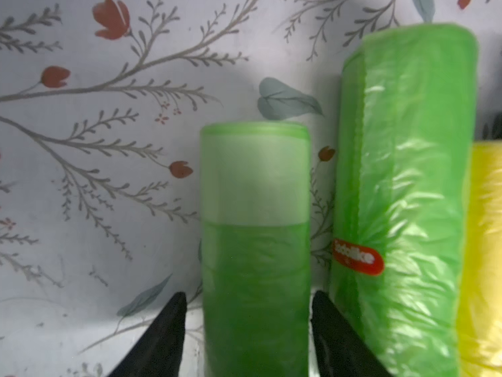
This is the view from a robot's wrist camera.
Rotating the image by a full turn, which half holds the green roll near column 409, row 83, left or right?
right

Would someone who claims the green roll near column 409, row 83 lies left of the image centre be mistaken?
yes

